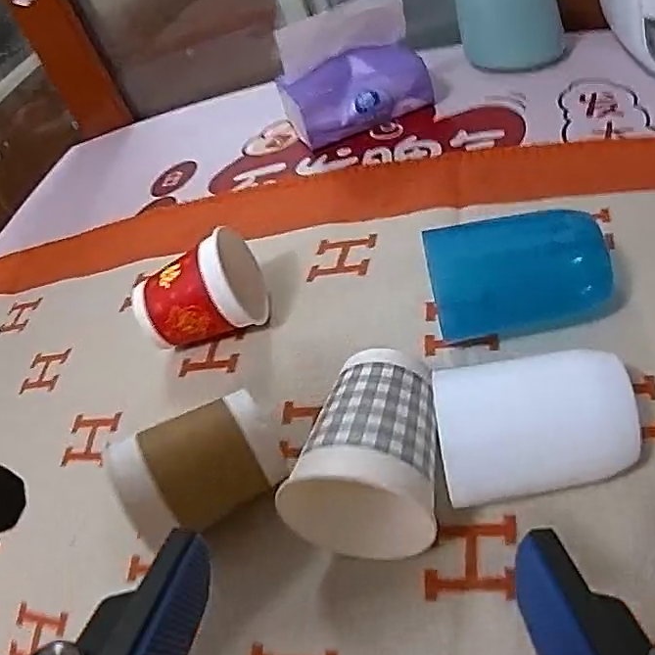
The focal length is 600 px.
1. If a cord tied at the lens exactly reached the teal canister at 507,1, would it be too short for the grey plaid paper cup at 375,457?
No
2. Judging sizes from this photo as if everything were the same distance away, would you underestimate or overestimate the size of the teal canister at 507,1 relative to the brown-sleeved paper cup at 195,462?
Underestimate
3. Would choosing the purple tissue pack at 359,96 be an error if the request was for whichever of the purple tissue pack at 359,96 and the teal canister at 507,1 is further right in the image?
Yes
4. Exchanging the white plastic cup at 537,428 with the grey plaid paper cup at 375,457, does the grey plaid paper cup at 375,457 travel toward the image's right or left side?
Right
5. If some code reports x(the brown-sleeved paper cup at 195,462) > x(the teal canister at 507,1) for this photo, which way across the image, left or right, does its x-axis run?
Left
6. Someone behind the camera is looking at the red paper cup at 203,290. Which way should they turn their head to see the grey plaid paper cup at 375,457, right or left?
Right
